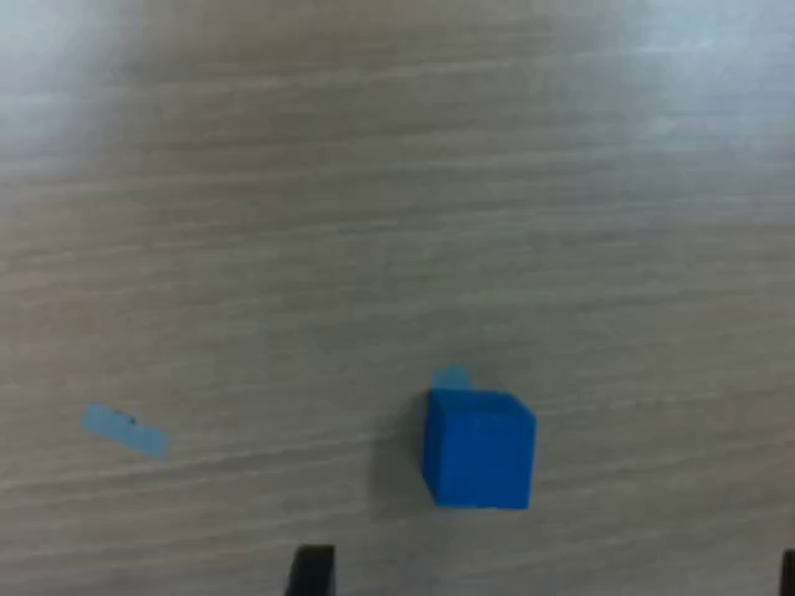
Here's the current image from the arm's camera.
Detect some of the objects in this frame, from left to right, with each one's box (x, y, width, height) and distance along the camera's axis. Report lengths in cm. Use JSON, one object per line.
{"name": "blue tape piece", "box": [82, 404, 86, 54], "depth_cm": 21.1}
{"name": "blue cube", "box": [424, 389, 113, 120], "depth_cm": 19.8}
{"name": "blue tape piece", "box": [432, 365, 40, 25], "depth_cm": 22.3}

